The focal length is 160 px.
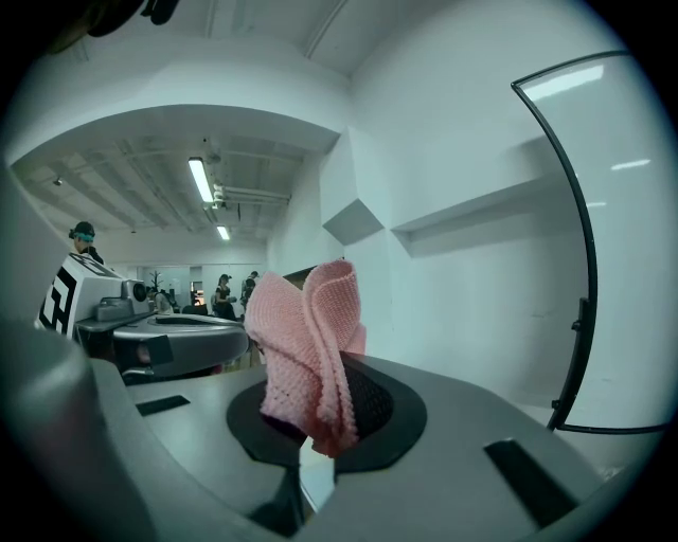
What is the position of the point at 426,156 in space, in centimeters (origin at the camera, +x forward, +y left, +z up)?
(56.0, -39.7, 51.4)

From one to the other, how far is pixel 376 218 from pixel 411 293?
44.6 cm

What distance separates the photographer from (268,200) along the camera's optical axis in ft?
8.745

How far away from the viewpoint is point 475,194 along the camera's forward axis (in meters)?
0.420

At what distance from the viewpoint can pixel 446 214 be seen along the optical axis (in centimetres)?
58.4

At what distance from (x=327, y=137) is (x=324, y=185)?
0.327 m

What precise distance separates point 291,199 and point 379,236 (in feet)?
7.445

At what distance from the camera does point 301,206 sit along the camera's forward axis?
212.2 centimetres

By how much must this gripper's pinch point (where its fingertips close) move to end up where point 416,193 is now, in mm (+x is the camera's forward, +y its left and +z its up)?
(523, -367, 407)

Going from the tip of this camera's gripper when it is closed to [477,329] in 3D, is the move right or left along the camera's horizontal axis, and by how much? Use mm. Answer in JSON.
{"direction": "right", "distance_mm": 618}

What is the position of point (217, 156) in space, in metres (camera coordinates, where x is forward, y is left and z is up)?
(1.527, 1.555, 1.522)

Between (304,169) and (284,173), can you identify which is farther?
(284,173)

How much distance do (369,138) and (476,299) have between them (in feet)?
3.520

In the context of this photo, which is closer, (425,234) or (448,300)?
(448,300)

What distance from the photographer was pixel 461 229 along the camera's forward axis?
1.992 feet

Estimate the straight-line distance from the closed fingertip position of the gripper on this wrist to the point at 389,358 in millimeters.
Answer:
832

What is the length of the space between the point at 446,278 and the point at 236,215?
4186 mm

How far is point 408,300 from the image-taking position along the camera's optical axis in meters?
0.809

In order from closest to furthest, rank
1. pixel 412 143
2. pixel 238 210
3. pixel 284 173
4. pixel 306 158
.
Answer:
1. pixel 412 143
2. pixel 306 158
3. pixel 284 173
4. pixel 238 210

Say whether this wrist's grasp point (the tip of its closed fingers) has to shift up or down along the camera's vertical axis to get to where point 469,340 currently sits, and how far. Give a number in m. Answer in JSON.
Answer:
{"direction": "down", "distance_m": 0.254}

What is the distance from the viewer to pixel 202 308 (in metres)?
1.652

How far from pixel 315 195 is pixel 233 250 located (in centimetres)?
423.9

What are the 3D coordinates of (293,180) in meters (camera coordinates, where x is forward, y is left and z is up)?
(2.490, 0.734, 1.584)

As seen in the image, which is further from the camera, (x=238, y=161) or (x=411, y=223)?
(x=238, y=161)

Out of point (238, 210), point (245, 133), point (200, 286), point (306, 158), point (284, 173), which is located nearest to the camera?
point (245, 133)

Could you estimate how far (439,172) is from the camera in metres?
0.525

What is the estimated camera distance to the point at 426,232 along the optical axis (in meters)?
0.765
